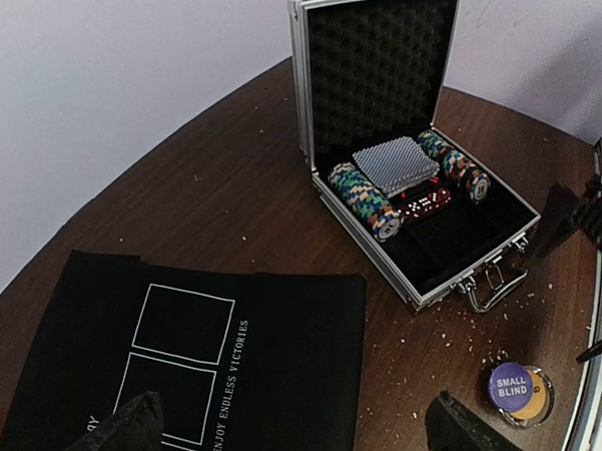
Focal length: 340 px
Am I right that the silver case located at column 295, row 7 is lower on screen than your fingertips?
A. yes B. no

B.

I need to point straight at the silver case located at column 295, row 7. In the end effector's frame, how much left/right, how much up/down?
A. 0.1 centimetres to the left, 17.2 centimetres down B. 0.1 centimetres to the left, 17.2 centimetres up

B.

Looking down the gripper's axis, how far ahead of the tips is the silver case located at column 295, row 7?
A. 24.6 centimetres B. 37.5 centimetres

A.

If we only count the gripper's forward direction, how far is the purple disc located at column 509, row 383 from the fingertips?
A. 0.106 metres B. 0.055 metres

A.

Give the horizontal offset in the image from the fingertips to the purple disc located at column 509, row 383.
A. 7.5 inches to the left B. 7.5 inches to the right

B.

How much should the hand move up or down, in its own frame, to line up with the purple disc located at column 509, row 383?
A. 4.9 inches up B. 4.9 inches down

B.

